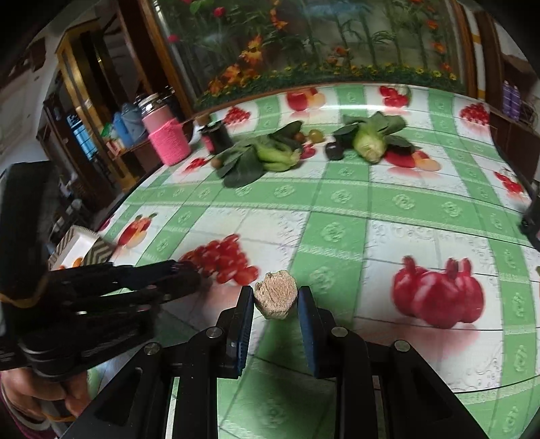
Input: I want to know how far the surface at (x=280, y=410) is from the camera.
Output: Roughly 3.9 in from the viewpoint.
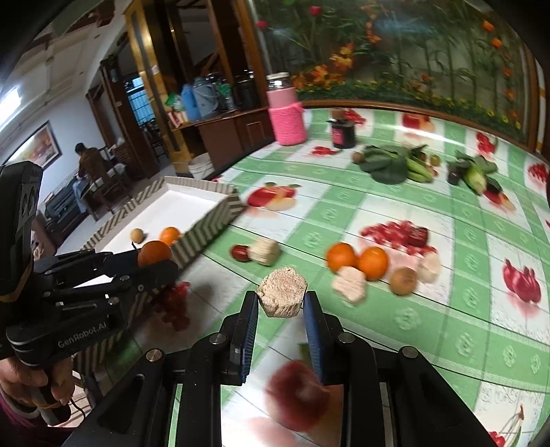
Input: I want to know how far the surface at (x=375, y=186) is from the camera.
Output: Roughly 11.7 in from the viewpoint.
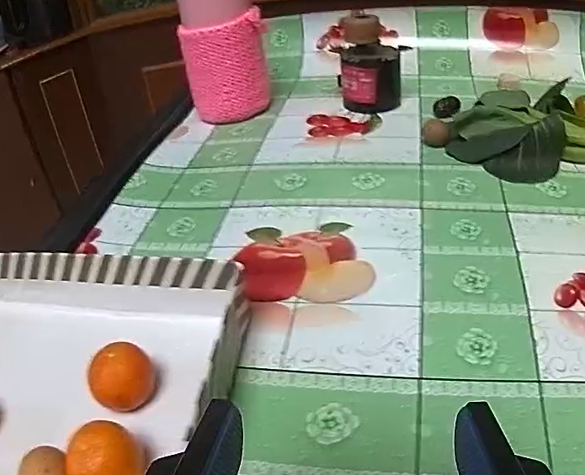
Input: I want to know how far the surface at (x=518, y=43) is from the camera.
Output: Roughly 21.0 in from the viewpoint.
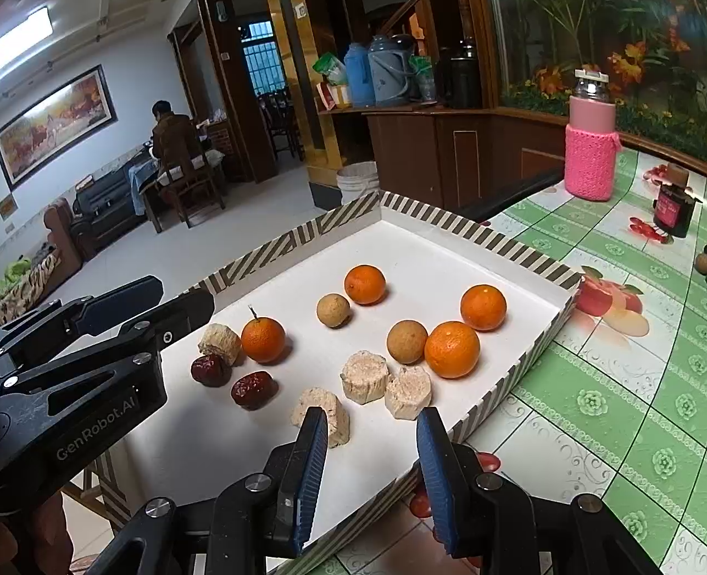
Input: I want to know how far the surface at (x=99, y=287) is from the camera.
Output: Roughly 96.8 in from the viewpoint.
